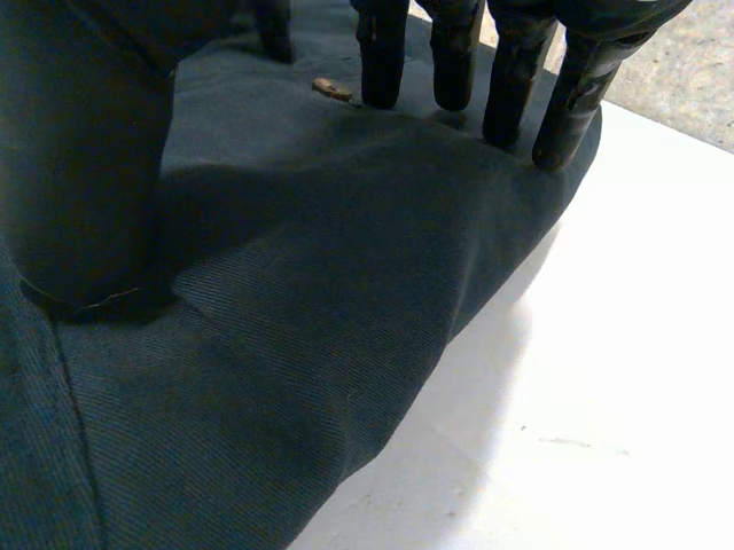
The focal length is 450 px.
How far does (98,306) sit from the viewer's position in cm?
8.9

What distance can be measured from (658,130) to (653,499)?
458mm

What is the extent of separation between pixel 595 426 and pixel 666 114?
508 mm

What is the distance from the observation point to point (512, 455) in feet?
0.444

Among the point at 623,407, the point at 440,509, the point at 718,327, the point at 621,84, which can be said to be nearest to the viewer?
the point at 440,509

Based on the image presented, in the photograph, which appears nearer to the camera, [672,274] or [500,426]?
[500,426]

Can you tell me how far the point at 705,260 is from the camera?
0.263 m

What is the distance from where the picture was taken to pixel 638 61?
0.513 meters

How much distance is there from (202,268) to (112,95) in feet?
0.125

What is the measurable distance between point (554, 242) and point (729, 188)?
0.259 meters

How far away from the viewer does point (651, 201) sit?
31.5 centimetres

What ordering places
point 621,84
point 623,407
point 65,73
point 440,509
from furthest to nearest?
point 621,84, point 623,407, point 440,509, point 65,73

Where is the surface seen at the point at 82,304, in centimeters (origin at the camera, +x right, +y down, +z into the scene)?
(-5.5, 0.6, 8.8)

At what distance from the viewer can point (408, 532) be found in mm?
113

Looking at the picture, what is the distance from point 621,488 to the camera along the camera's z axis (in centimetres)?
13.5

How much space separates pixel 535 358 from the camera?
0.555 ft

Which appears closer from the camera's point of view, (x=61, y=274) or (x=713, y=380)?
(x=61, y=274)

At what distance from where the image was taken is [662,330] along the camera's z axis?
0.200 m

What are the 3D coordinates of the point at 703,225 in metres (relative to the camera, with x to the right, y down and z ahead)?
(0.232, -0.031, 0.304)

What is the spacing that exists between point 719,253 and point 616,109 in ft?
0.951

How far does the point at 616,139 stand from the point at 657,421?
0.330 meters

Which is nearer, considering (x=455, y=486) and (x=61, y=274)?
(x=61, y=274)

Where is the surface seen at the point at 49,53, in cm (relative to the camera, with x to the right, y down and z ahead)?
(-4.3, -3.0, 6.1)
